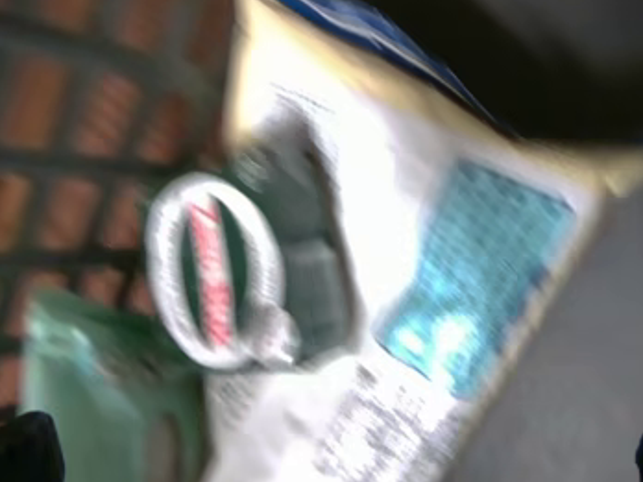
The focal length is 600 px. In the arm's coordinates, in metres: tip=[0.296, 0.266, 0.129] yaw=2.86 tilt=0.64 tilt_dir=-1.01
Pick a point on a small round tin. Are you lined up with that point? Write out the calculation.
Small round tin: at (215, 268)
Spot straight below the gripper: (474, 353)
Offset right in the picture ≈ -0.076 m
Offset up in the picture ≈ 0.020 m
Picture right, in the arm's axes = (cos(yaw), sin(yaw)) = (cos(2.86), sin(2.86)) = (-0.961, 0.278)
Picture up, in the arm's axes = (-sin(yaw), cos(yaw)) = (-0.278, -0.961)
Move = offset right × picture right + offset up × picture up = -0.076 × (-0.961, 0.278) + 0.020 × (-0.278, -0.961) = (0.067, -0.040) m
New position = tip + move = (0.296, 0.266) + (0.067, -0.040) = (0.363, 0.226) m
Length of the move = √(0.067² + (-0.040)²) = 0.078 m
Lined up (within 0.02 m)? 0.078 ≥ 0.02, so no
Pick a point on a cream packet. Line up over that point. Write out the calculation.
Cream packet: at (461, 274)
Spot straight below the gripper: (474, 353)
Offset right in the picture ≈ -0.003 m
Offset up in the picture ≈ 0.022 m
Picture right, in the arm's axes = (cos(yaw), sin(yaw)) = (cos(2.86), sin(2.86)) = (-0.961, 0.278)
Picture up, in the arm's axes = (-sin(yaw), cos(yaw)) = (-0.278, -0.961)
Move = offset right × picture right + offset up × picture up = -0.003 × (-0.961, 0.278) + 0.022 × (-0.278, -0.961) = (-0.003, -0.022) m
New position = tip + move = (0.296, 0.266) + (-0.003, -0.022) = (0.293, 0.244) m
Length of the move = √((-0.003)² + (-0.022)²) = 0.022 m
Lined up before the move (within 0.02 m)? 0.022 ≥ 0.02, so no
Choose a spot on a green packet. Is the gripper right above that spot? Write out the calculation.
Green packet: at (109, 410)
Spot straight below the gripper: (474, 353)
Offset right in the picture ≈ -0.112 m
Offset up in the picture ≈ -0.028 m
Picture right, in the arm's axes = (cos(yaw), sin(yaw)) = (cos(2.86), sin(2.86)) = (-0.961, 0.278)
Picture up, in the arm's axes = (-sin(yaw), cos(yaw)) = (-0.278, -0.961)
Move = offset right × picture right + offset up × picture up = -0.112 × (-0.961, 0.278) + (-0.028) × (-0.278, -0.961) = (0.115, -0.004) m
New position = tip + move = (0.296, 0.266) + (0.115, -0.004) = (0.411, 0.262) m
Length of the move = √(0.115² + (-0.004)²) = 0.115 m
Lined up (within 0.02 m)? 0.115 ≥ 0.02, so no
